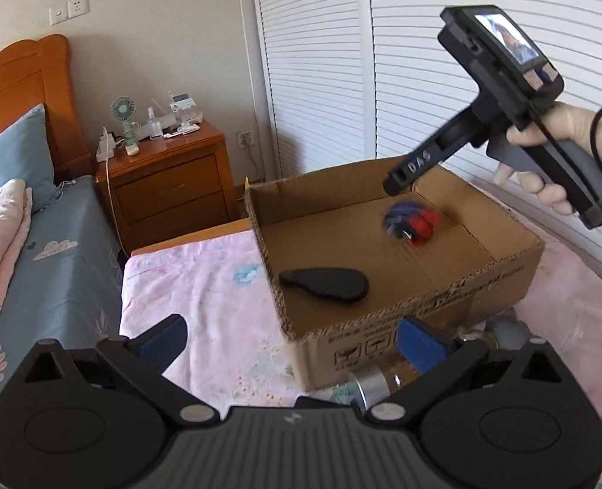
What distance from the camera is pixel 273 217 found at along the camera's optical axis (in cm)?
42.4

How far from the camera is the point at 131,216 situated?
103.9cm

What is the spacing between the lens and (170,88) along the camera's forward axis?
1.219 metres

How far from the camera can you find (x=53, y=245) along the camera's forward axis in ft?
2.100

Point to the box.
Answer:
[427, 318]

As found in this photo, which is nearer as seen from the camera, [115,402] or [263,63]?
[115,402]

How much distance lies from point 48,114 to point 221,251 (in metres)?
1.051

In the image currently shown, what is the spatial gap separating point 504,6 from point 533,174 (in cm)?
42.9

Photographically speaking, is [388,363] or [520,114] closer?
[520,114]

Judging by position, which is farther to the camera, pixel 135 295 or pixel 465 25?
pixel 135 295

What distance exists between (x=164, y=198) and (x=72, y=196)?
33.6 cm

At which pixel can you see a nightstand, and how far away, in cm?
(165, 183), 104.7 cm

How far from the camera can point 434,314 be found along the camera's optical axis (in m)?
0.230

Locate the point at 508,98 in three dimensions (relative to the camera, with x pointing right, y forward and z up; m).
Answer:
(0.121, 0.146, 0.083)

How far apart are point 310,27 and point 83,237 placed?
94.5 cm

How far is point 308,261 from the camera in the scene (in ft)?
1.184

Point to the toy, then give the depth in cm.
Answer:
(412, 224), 33.6 cm

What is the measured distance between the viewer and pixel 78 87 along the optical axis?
38.82 inches

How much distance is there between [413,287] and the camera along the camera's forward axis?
0.309 m

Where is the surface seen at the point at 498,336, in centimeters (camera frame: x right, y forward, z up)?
(16.0, 22.1, -7.5)
